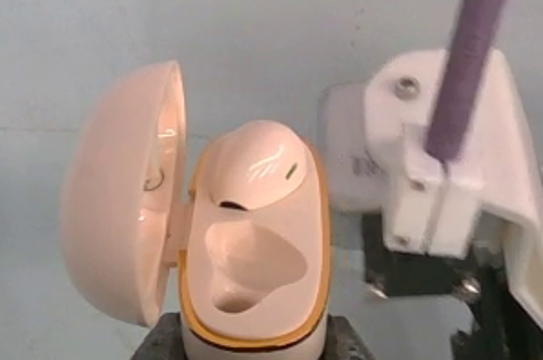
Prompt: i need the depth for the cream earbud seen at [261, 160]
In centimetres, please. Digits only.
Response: 12.4

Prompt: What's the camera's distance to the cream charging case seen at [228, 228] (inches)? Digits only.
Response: 4.8

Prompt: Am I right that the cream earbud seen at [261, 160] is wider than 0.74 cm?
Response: Yes

